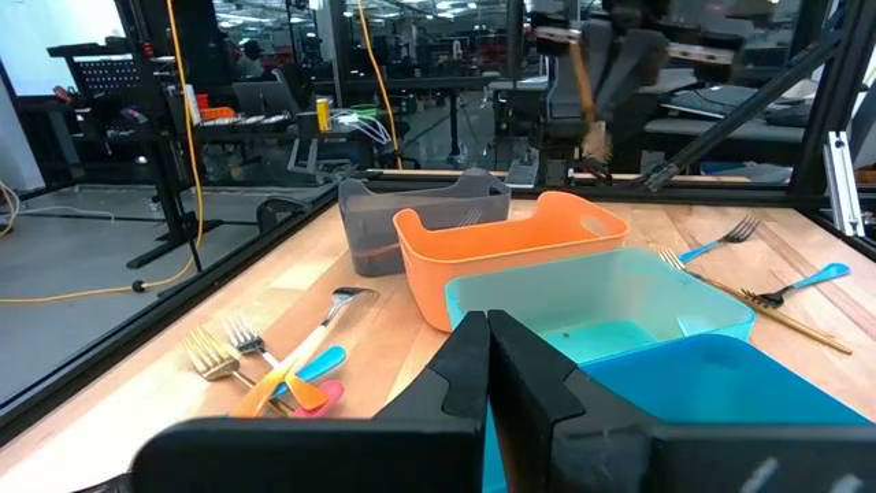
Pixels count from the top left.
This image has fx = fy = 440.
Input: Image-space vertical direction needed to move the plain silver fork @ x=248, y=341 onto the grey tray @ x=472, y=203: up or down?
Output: up
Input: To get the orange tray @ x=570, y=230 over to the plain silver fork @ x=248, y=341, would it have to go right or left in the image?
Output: left
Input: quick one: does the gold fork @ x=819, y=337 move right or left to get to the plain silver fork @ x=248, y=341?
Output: left
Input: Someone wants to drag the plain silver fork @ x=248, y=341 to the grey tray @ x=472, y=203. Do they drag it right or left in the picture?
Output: right
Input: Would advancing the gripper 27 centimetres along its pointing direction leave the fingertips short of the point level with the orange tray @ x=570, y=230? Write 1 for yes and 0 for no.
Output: 1
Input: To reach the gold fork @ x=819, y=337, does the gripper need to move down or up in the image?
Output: down
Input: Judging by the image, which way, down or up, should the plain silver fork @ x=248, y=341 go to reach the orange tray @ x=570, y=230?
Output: up
